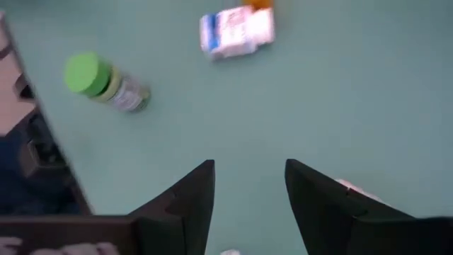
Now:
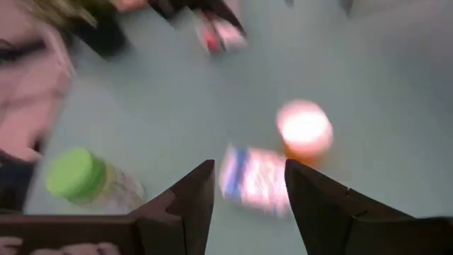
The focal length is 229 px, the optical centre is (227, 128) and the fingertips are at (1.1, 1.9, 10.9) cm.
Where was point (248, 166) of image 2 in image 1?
[219, 20]
